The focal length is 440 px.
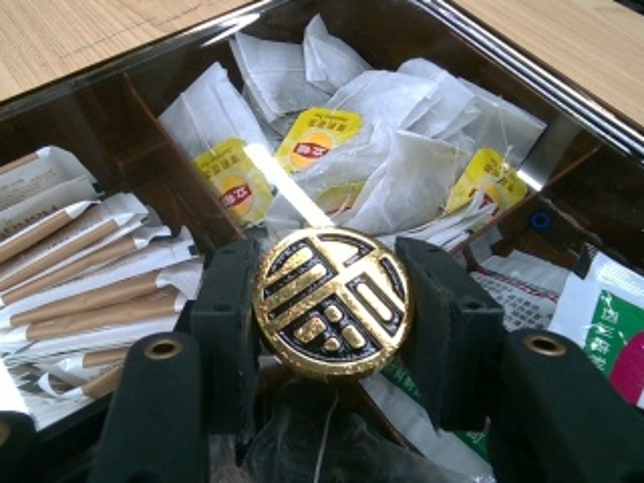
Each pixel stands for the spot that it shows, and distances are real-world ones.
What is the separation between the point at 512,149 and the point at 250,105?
106 mm

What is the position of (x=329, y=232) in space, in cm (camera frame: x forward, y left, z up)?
(9.2, -0.1, 0.2)

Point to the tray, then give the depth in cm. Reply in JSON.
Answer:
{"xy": [568, 111], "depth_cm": 16.5}

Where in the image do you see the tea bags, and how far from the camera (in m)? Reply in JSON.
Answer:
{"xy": [397, 159], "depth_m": 0.150}

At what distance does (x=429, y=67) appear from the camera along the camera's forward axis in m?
0.18

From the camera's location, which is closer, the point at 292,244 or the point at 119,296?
the point at 292,244

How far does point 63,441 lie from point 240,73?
0.15 meters

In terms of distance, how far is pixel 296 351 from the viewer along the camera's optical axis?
8.2 centimetres

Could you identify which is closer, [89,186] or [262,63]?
[89,186]

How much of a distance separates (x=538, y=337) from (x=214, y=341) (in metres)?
0.05

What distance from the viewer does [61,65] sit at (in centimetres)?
23.9

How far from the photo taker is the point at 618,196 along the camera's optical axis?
0.16 meters

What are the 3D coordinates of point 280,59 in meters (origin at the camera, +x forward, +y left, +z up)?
(0.183, 0.018, 0.077)

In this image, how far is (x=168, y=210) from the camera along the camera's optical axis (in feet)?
0.56

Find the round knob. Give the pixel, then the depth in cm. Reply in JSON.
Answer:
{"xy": [333, 302], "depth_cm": 8.6}

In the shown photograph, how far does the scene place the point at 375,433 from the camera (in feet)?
0.34

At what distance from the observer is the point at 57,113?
0.15m

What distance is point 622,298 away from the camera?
0.409 feet

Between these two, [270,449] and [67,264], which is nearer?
[270,449]
